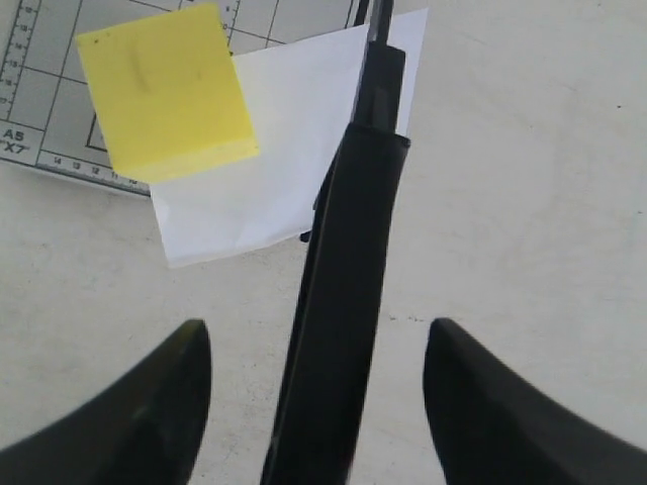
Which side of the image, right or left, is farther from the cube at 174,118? Right
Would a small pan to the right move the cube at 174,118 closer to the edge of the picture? Yes
